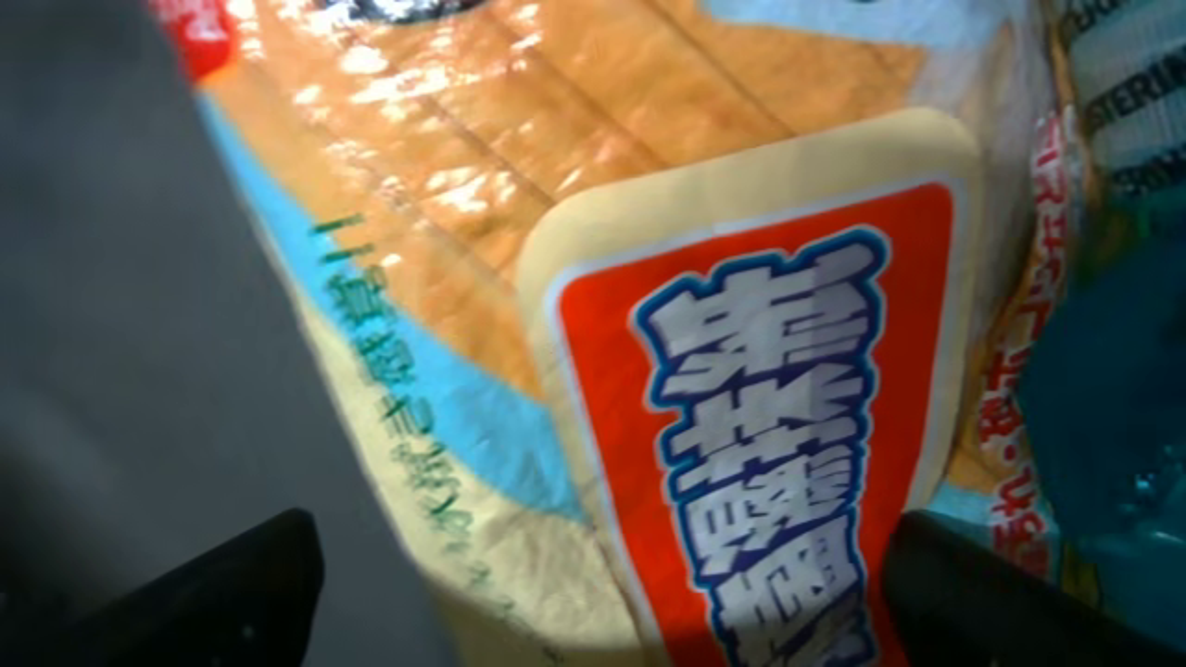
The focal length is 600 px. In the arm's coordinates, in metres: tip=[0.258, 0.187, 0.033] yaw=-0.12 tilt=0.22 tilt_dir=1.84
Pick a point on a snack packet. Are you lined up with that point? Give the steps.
Snack packet: at (779, 371)
Going straight down, the gripper lands at: (591, 546)
Offset right in the picture ≈ 0.023 m
Offset up in the picture ≈ 0.035 m
Picture right, in the arm's axes = (cos(yaw), sin(yaw)) = (cos(-0.12), sin(-0.12)) = (0.993, -0.120)
Picture up, in the arm's axes = (-sin(yaw), cos(yaw)) = (0.120, 0.993)
Move = offset right * picture right + offset up * picture up = 0.023 * (0.993, -0.120) + 0.035 * (0.120, 0.993) = (0.027, 0.032) m
New position = tip + move = (0.258, 0.187) + (0.027, 0.032) = (0.285, 0.219) m
Distance to move = sqrt(0.027^2 + 0.032^2) = 0.042 m
Lined up (within 0.02 m)? 0.042 >= 0.02, so no
